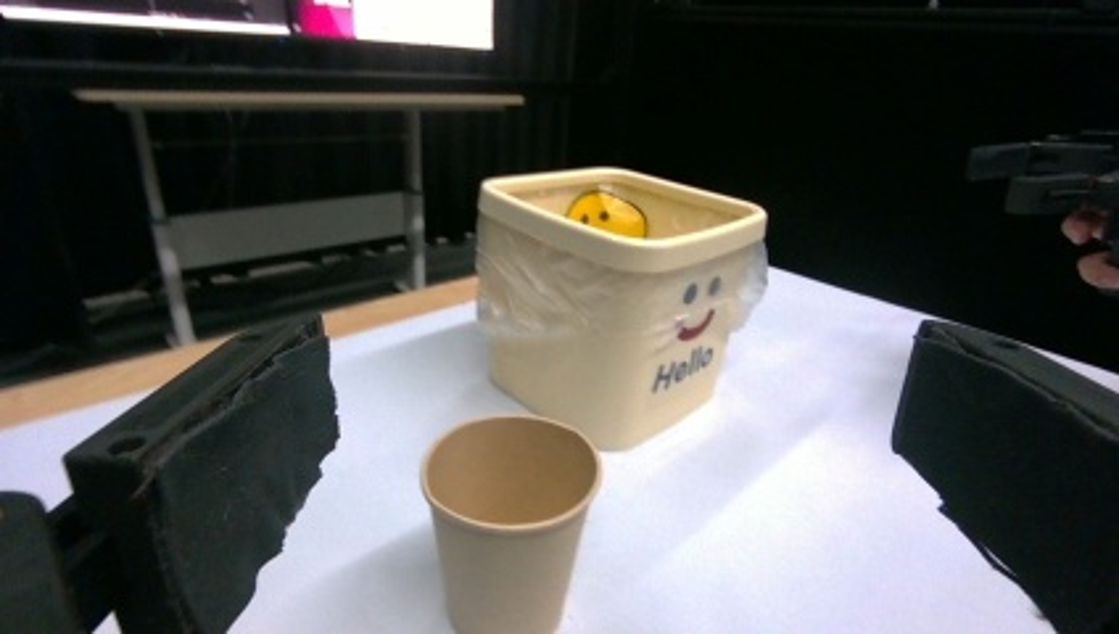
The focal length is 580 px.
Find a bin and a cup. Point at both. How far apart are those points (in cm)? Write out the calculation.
Bin: at (616, 307), depth ≈ 33.3 cm
Cup: at (510, 474), depth ≈ 27.6 cm
Offset across the image ≈ 9.9 cm
Depth offset = 33.3 − 27.6 = 5.7 cm
Distance = √(offset across the image² + depth offset²) = √(9.9² + 5.7²) = 11.4 cm
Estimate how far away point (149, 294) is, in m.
1.820
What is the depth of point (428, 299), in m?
0.636
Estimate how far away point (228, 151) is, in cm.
179.7
